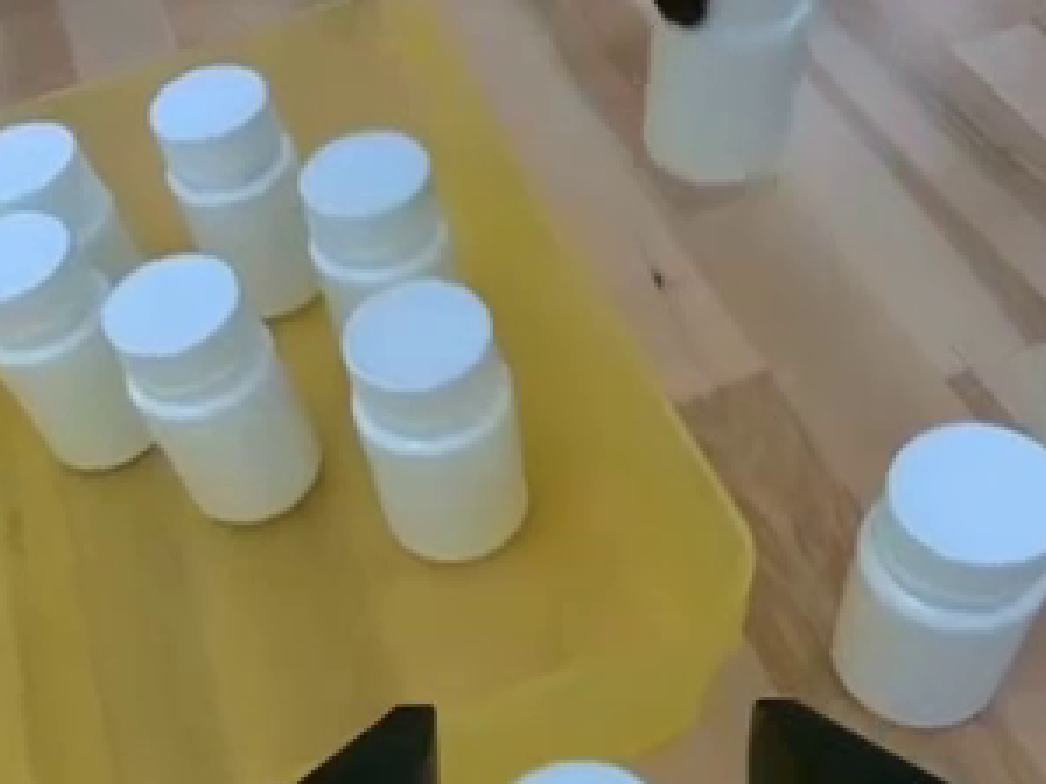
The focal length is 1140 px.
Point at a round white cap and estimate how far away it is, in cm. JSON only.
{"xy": [365, 180], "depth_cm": 29.8}
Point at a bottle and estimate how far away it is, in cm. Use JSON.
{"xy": [963, 530], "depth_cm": 21.9}
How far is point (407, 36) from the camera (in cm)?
36.3
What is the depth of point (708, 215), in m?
0.380
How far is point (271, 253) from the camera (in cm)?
35.5
